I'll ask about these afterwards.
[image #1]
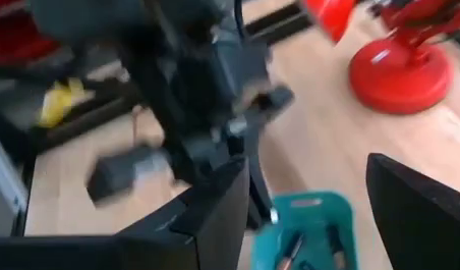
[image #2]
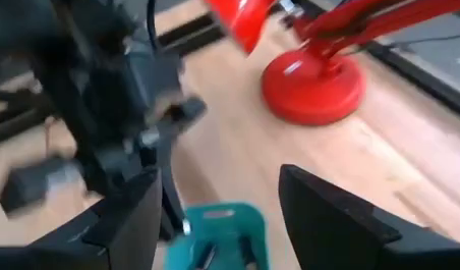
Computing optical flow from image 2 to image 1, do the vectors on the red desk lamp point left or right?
Right.
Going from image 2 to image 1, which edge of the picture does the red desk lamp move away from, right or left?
Left.
